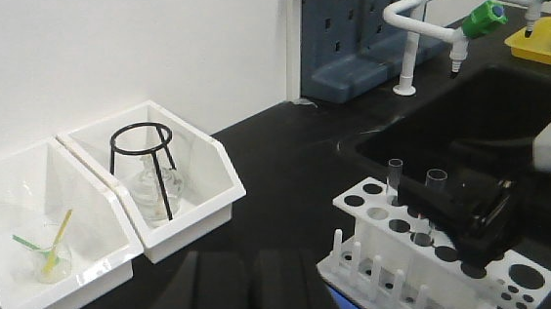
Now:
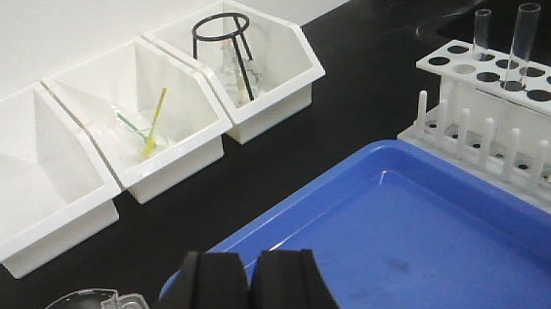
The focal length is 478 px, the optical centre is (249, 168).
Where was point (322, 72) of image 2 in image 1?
[243, 192]
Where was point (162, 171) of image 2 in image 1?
[60, 300]
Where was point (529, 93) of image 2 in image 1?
[436, 249]
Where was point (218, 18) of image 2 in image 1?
[140, 126]
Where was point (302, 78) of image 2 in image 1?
[222, 198]
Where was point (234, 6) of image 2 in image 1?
[160, 112]
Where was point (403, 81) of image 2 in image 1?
[323, 200]
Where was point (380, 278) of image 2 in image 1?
out of view
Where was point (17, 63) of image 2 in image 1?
out of view
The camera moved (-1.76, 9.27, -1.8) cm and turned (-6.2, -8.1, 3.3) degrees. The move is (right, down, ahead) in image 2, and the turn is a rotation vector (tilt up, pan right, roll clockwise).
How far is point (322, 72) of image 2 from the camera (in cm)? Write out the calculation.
In image 1: (243, 192)
Lens distortion: small
With the camera's turn undone = (243, 192) rotated by (6.2, 8.1, -3.3) degrees = (311, 138)
Shift in y = 138 − 72 = 66 px
Pixels from centre = 138 − 168 = -30 px
Depth = (focal length × move down − pixels from centre × move ahead) ÷ shift = (478 × 9.27 − (-30) × (-1.8)) ÷ 66 = (4431.06 − 54) ÷ 66 = 4377.06 ÷ 66 = 66.3 cm
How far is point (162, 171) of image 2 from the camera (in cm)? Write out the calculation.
In image 1: (60, 300)
Lens distortion: small
With the camera's turn undone = (60, 300) rotated by (6.2, 8.1, -3.3) degrees = (144, 249)
Shift in y = 249 − 171 = 78 px
Pixels from centre = 249 − 168 = 81 px
Depth = (focal length × move down − pixels from centre × move ahead) ÷ shift = (478 × 9.27 − 81 × (-1.8)) ÷ 78 = (4431.06 − (-145.8)) ÷ 78 = 4576.86 ÷ 78 = 58.7 cm
